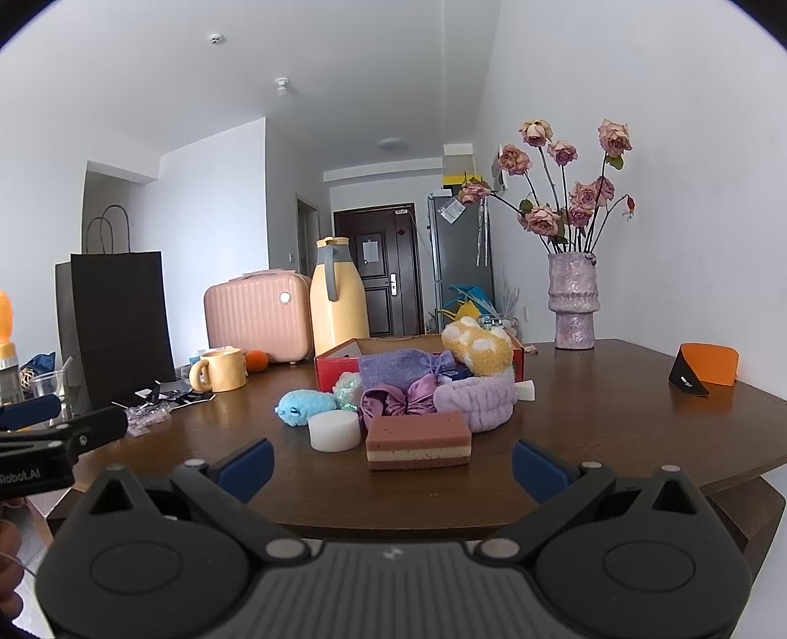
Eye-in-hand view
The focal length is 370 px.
1. If this photo were flipped top to bottom, would the yellow plush toy appear to the right or left of the white round sponge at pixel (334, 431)?
right
2. Scanning the image from right to left, is the white round sponge passed before the yellow plush toy?
no
